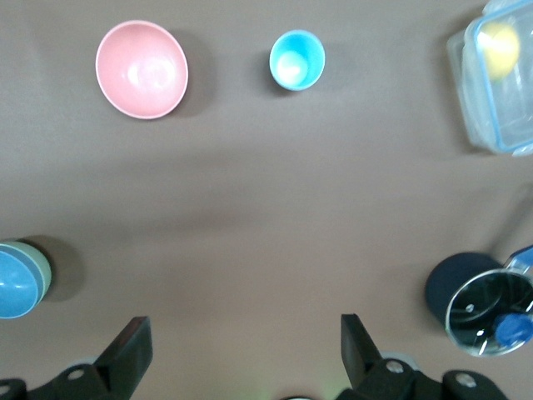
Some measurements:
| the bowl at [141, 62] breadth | 13.5 centimeters |
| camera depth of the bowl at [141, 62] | 50.6 centimeters |
